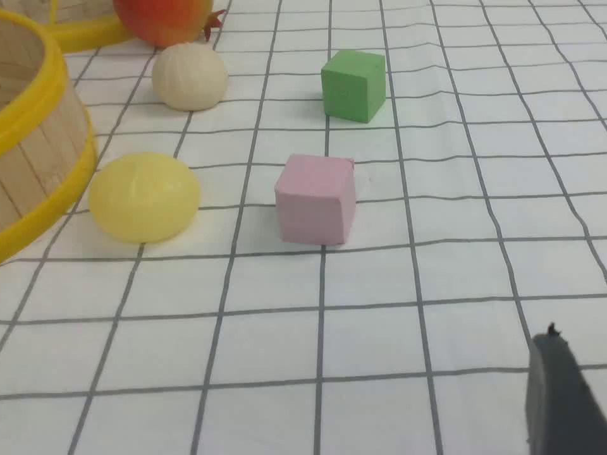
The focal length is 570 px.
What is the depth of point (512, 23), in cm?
50.9
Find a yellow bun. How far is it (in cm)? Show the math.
Pixel: (143, 190)
Opposite edges: (144, 153), (144, 241)
Size in the image = 241 - 153 = 88 px
Physical size ≈ 4.7 cm
Distance from the camera = focal length × physical size / size in the image = 570 × 4.7 / 88 = 30.4 cm
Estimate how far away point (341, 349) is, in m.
0.26
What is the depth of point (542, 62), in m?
0.46
